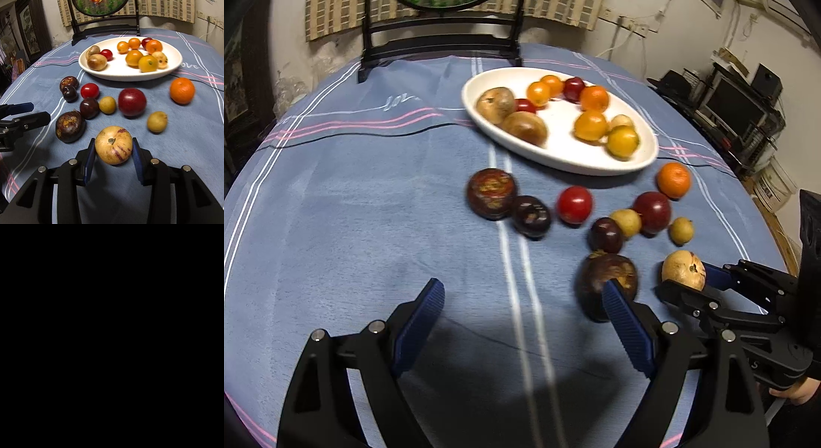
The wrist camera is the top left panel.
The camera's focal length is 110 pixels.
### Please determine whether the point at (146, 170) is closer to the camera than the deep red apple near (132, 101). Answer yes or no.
yes

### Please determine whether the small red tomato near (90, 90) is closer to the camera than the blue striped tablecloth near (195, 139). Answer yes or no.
no

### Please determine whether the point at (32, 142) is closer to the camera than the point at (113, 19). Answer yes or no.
yes

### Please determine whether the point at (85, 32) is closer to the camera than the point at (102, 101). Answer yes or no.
no

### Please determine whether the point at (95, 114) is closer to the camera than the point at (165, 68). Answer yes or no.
yes

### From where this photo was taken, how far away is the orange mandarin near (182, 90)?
136 millimeters

